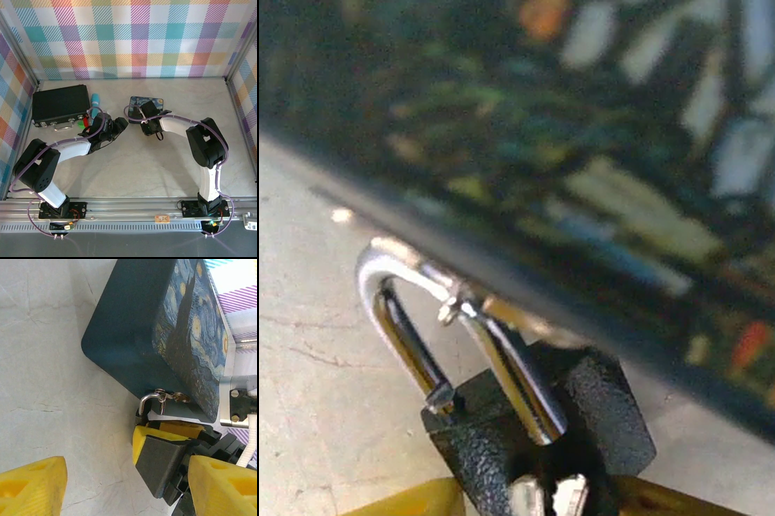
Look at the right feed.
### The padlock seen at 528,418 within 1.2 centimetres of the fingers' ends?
No.

